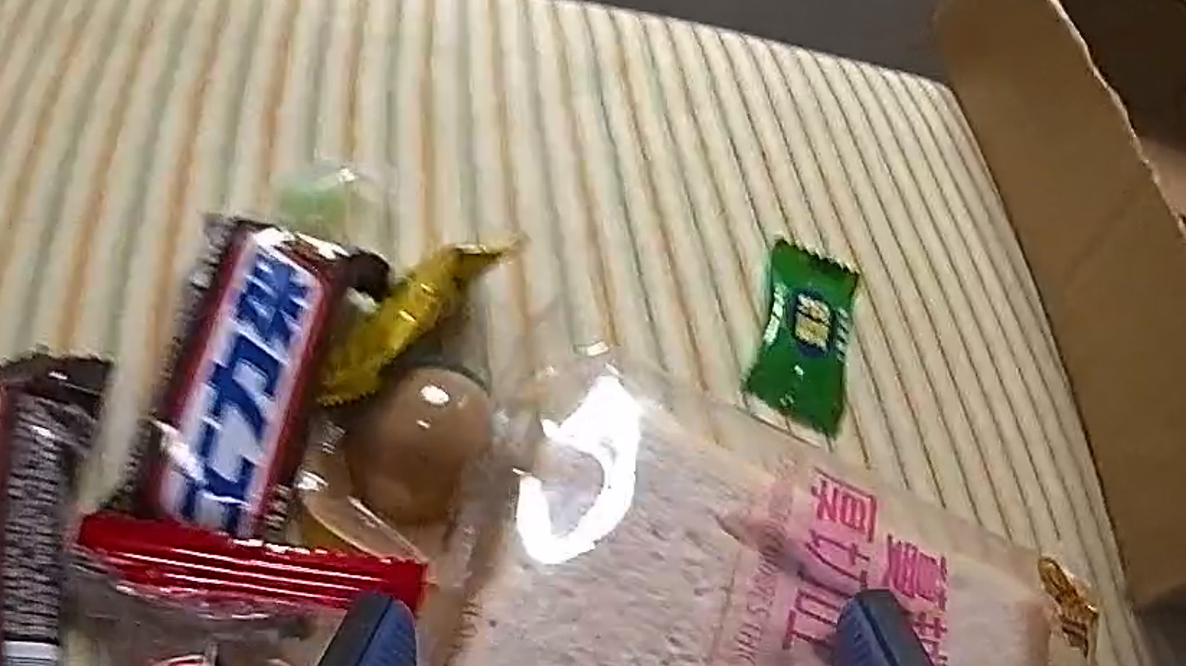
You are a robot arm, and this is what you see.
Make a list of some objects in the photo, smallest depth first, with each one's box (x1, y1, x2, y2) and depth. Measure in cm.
- black candy wrapper: [112, 215, 386, 539]; 12.9 cm
- brown round candy: [347, 366, 491, 526]; 14.9 cm
- yellow candy wrapper: [316, 244, 517, 408]; 15.2 cm
- green candy wrapper: [744, 241, 859, 435]; 20.1 cm

